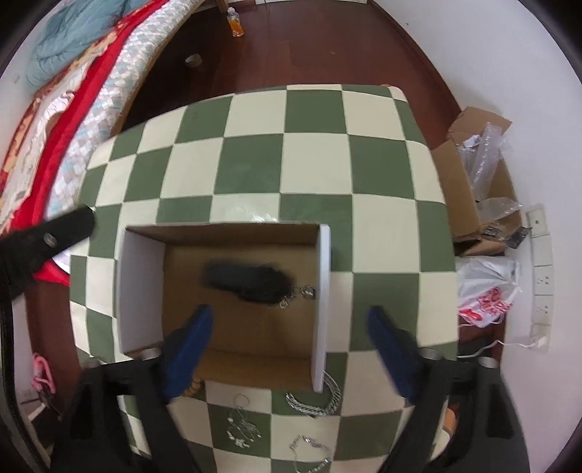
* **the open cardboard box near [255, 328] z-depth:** 21cm.
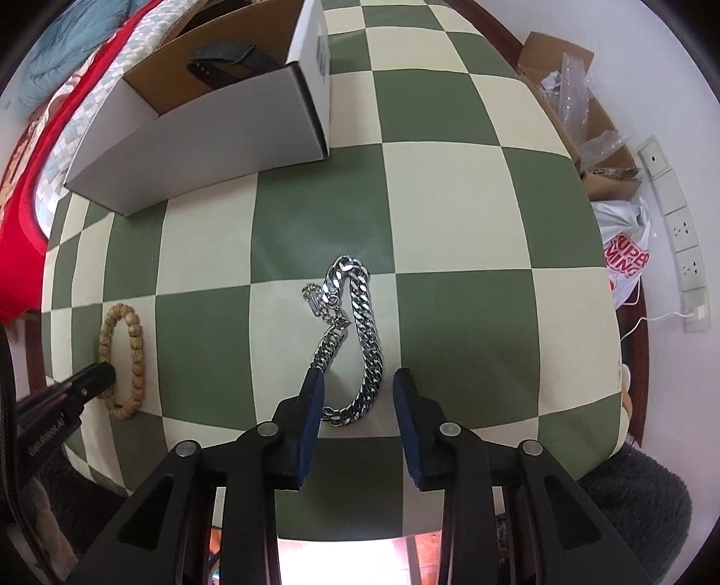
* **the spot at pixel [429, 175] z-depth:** 14cm.
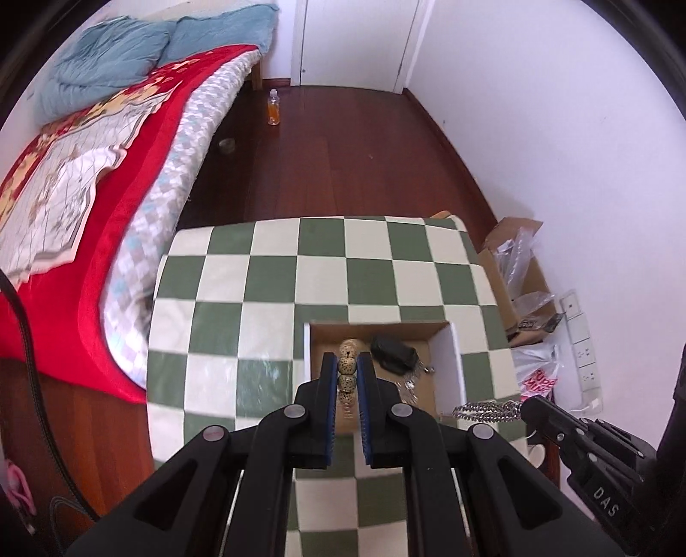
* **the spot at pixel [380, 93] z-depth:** 170cm.
